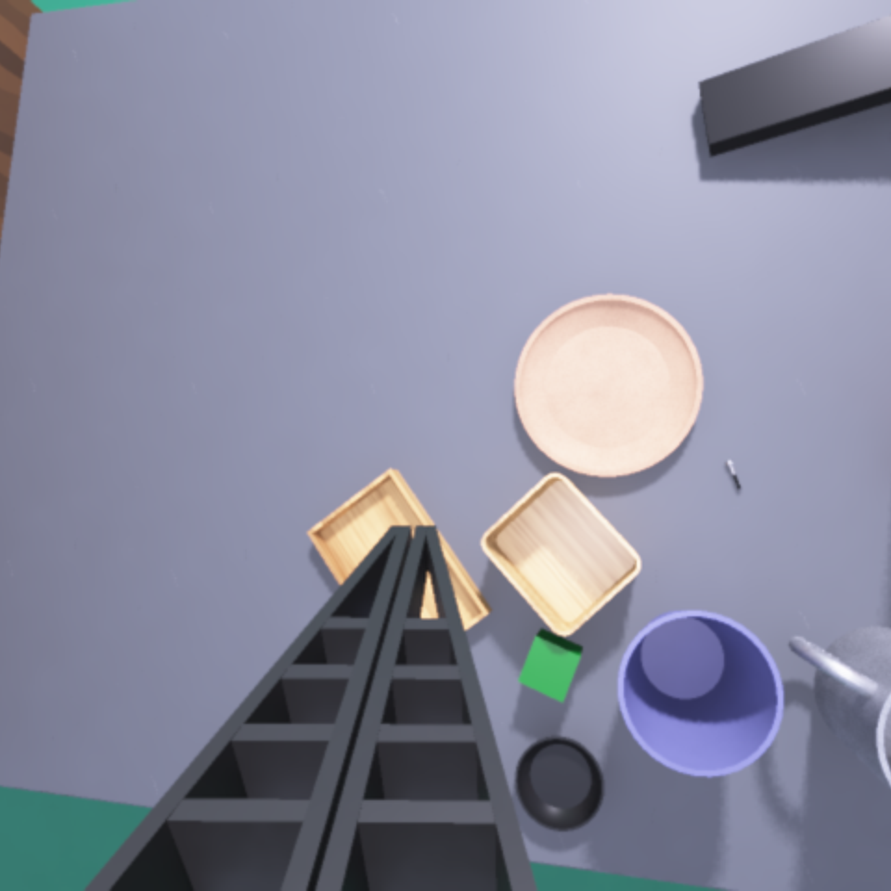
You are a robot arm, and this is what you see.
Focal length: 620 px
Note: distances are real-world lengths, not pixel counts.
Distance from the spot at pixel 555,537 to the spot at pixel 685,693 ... 13.7 cm
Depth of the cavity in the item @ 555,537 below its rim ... 4.2 cm
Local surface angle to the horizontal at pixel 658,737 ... 81°
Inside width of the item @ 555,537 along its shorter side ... 7.0 cm
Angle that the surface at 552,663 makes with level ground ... 0°
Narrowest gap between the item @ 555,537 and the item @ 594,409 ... 0.8 cm
